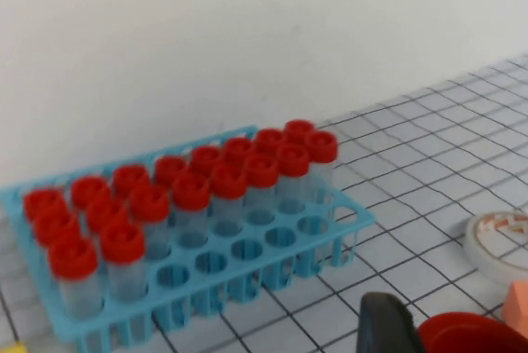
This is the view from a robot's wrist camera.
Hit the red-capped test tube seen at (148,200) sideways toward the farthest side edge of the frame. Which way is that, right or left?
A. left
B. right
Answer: B. right
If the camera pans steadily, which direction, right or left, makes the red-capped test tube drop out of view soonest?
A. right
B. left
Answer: A. right
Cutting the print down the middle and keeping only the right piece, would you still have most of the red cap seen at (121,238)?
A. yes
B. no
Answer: B. no
